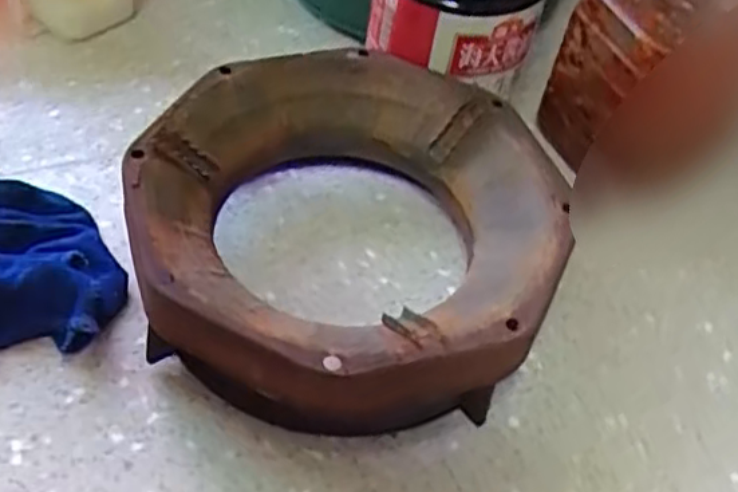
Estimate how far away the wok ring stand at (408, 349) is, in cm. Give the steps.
Opposite edges: (128, 241), (574, 241)
Actual size ≈ 26.0 cm
Size in pixels = 574 − 128 = 446 px
Focal length ≈ 830 px
Depth = focal length × actual size / size in pixels = 830 × 26.0 / 446 = 48.4 cm
